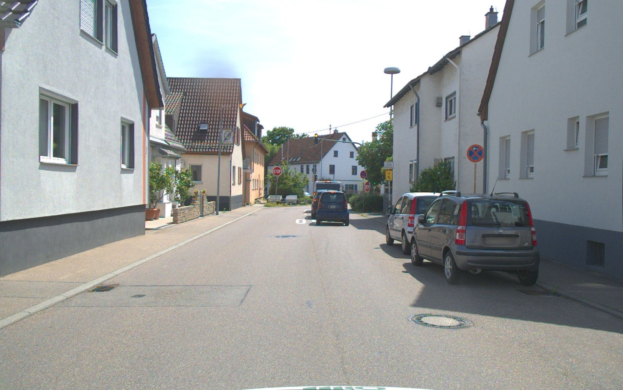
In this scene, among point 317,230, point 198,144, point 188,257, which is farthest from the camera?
point 198,144

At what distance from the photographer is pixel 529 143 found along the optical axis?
45.0 ft

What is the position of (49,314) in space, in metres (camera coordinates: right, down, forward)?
(-3.33, 1.45, 6.52)

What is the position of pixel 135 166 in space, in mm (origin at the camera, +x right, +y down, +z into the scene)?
(-5338, -718, 15478)

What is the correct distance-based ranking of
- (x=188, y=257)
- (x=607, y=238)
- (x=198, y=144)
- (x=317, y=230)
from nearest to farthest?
(x=607, y=238) < (x=188, y=257) < (x=317, y=230) < (x=198, y=144)

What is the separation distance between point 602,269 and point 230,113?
32.0 meters

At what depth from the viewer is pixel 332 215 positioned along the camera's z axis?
24.2 m

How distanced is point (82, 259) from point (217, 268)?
2980mm

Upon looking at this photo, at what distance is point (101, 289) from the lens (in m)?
8.35

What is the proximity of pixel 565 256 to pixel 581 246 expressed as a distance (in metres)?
0.68

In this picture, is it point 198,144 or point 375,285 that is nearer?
point 375,285

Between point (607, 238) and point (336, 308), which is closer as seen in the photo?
point (336, 308)

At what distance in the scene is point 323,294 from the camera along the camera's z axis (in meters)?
7.81

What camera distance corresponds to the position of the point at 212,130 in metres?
38.0

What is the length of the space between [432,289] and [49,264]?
23.9 ft

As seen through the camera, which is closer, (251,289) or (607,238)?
(251,289)

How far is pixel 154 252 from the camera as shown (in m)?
12.7

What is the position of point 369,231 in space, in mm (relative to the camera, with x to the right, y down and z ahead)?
(2107, 1496, 20819)

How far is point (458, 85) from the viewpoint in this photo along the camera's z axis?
23.0 meters

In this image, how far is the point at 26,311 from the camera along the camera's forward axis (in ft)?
21.3

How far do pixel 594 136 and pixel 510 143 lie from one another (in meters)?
4.29

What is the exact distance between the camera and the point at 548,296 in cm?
814

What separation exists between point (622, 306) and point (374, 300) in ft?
11.0
